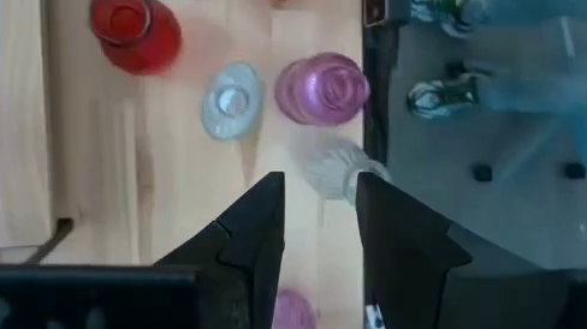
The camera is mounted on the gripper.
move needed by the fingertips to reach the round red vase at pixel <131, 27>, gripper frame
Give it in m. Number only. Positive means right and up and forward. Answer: [-0.122, 0.025, 0.181]
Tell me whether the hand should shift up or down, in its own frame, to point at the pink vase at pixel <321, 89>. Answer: down
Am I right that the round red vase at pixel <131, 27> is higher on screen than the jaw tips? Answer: yes
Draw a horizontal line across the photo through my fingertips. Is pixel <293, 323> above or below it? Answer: below
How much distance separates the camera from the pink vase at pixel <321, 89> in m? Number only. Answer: 0.300
